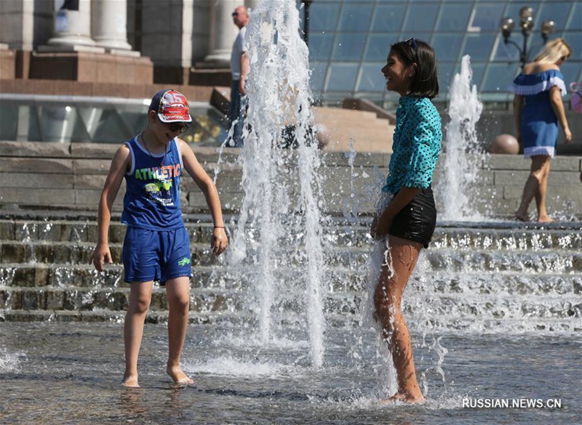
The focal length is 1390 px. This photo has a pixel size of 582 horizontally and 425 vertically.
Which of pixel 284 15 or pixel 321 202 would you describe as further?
pixel 321 202

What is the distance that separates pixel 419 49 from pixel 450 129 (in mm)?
16259

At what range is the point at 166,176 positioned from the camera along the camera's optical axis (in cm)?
700

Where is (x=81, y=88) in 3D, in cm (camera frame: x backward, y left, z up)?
(-2362, 356, 212)

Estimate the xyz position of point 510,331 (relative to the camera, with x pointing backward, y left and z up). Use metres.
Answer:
(-10.27, -1.62, -0.88)

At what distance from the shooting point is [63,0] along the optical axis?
84.2 feet

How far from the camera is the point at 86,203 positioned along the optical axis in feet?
56.3

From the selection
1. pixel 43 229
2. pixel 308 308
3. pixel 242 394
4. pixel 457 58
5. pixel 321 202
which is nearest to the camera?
pixel 242 394

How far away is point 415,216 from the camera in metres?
6.37

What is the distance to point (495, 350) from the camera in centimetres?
898

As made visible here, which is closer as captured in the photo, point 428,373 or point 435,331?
point 428,373

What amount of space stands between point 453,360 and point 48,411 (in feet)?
9.99

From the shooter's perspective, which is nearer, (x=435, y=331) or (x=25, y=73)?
(x=435, y=331)

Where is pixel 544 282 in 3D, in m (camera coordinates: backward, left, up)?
(-11.59, -2.12, -0.59)

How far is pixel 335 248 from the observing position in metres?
12.1

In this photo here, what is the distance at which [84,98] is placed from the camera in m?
23.4

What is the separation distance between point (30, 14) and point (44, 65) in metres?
1.44

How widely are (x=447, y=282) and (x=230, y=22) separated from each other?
17721mm

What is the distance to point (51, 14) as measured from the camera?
26.1 metres

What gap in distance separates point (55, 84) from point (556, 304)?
1433 centimetres

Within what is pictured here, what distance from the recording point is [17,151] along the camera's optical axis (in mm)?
17172

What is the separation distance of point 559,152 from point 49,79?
14.2m

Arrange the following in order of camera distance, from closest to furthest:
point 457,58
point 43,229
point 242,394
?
point 242,394 → point 43,229 → point 457,58
